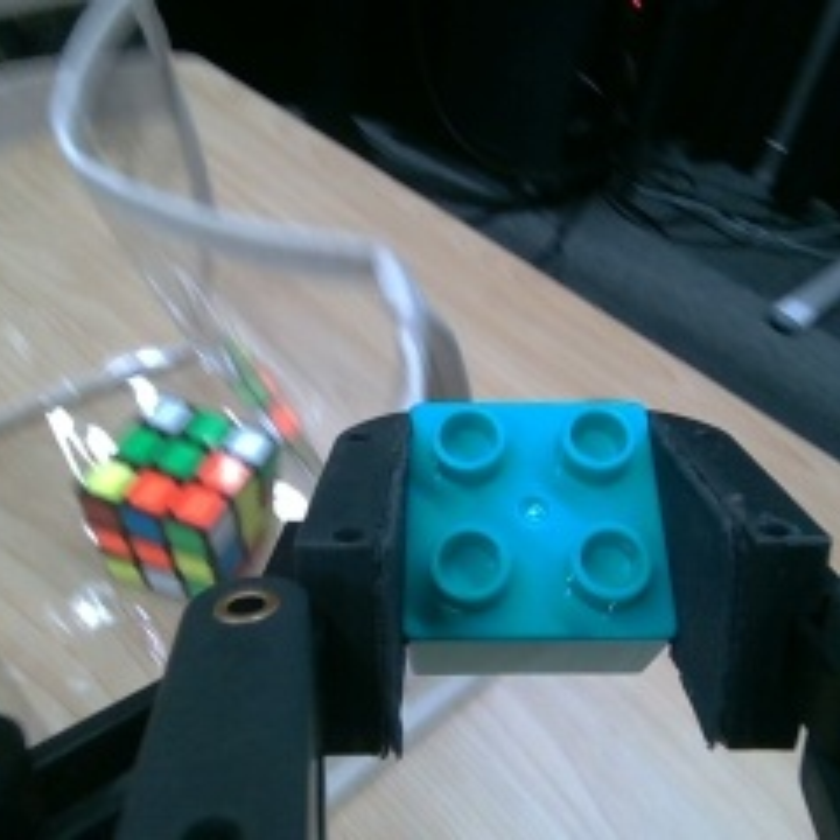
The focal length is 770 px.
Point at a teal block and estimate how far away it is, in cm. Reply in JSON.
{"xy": [533, 544], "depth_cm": 9.2}
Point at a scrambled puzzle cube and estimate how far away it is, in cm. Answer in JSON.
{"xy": [173, 498], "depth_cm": 28.4}
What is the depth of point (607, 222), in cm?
193.7
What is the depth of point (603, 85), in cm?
185.6
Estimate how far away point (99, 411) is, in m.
0.385
